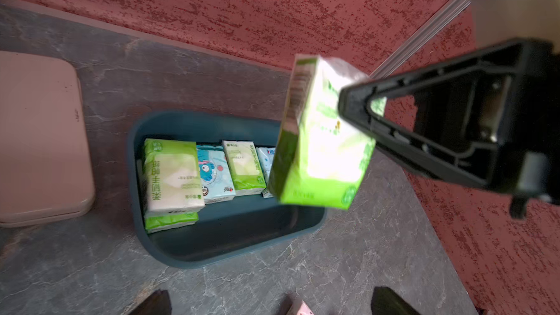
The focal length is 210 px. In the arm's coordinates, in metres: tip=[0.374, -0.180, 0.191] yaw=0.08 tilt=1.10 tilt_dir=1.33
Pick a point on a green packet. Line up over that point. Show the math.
Green packet: at (323, 150)
Where the gripper would land: (183, 309)
Offset right in the image ≈ 0.016 m
Offset up in the image ≈ 0.066 m
Image right, in the arm's axes = (cos(yaw), sin(yaw)) = (cos(0.08), sin(0.08)) = (0.997, 0.080)
Image up, in the arm's axes = (-sin(yaw), cos(yaw)) = (-0.080, 0.997)
Move = offset right × image right + offset up × image up = 0.016 × (0.997, 0.080) + 0.066 × (-0.080, 0.997) = (0.011, 0.067) m
Target = tip + move = (0.374, -0.180) + (0.011, 0.067) = (0.385, -0.113) m
Length of the move = √(0.011² + 0.067²) = 0.068 m
Lined up to begin with (within 0.02 m)? 0.068 ≥ 0.02, so no
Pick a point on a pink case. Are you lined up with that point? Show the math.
Pink case: at (35, 172)
Where the gripper would land: (183, 309)
Offset right in the image ≈ -0.150 m
Offset up in the image ≈ 0.093 m
Image right, in the arm's axes = (cos(yaw), sin(yaw)) = (cos(0.08), sin(0.08)) = (0.997, 0.080)
Image up, in the arm's axes = (-sin(yaw), cos(yaw)) = (-0.080, 0.997)
Move = offset right × image right + offset up × image up = -0.150 × (0.997, 0.080) + 0.093 × (-0.080, 0.997) = (-0.157, 0.081) m
Target = tip + move = (0.374, -0.180) + (-0.157, 0.081) = (0.217, -0.099) m
Length of the move = √((-0.157)² + 0.081²) = 0.177 m
Lined up (within 0.02 m)? 0.177 ≥ 0.02, so no
